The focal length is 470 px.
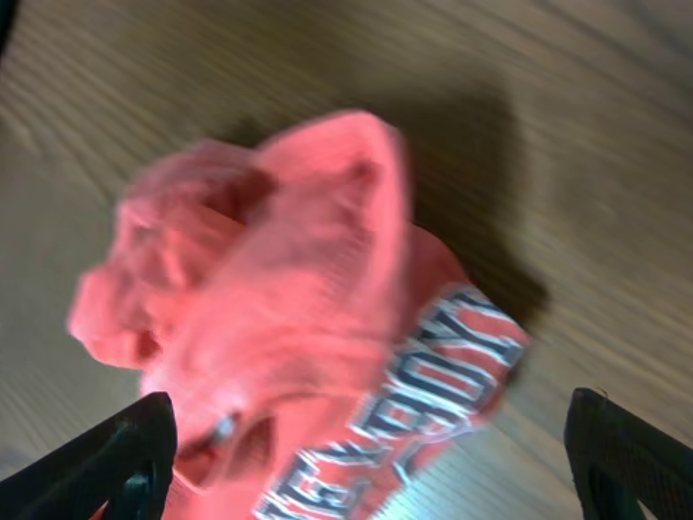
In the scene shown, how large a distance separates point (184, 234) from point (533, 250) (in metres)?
0.162

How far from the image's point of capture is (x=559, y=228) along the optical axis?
225mm

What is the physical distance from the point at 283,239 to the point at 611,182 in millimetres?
158

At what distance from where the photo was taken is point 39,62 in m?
0.349

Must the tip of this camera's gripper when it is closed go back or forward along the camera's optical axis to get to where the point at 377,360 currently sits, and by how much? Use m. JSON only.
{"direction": "forward", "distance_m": 0.067}

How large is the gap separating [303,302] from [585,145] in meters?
0.159

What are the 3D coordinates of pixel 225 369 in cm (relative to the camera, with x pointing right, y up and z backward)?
(-4.4, -4.0, -17.4)

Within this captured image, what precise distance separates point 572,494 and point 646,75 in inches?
8.00

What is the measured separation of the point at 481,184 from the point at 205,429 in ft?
0.562

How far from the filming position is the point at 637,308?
0.697 ft

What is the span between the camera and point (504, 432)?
0.761 feet

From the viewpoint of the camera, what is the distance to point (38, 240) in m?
0.345

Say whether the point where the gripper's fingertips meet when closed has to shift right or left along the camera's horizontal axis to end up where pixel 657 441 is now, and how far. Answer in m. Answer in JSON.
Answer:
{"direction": "right", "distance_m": 0.043}

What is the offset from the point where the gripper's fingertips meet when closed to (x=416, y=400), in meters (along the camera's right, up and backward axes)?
(0.023, -0.020, -0.085)

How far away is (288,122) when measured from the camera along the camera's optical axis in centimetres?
27.8

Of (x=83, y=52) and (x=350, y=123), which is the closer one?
(x=350, y=123)

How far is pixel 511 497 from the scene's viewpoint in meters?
0.230

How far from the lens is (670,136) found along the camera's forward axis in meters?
0.209

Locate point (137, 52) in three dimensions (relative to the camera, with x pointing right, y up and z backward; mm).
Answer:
(-140, 139, -318)

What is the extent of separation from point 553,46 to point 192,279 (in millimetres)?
203

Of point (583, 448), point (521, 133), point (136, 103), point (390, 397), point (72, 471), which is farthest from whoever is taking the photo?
point (136, 103)

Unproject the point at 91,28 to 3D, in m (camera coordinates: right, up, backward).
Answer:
(-0.178, 0.162, -0.332)

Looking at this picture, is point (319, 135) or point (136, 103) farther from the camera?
point (136, 103)

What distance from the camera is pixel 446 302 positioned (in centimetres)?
19.7

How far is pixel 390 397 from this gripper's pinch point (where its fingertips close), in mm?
85

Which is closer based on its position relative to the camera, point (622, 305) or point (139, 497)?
point (139, 497)

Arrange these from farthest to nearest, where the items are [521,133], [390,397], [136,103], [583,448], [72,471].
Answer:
1. [136,103]
2. [521,133]
3. [390,397]
4. [583,448]
5. [72,471]
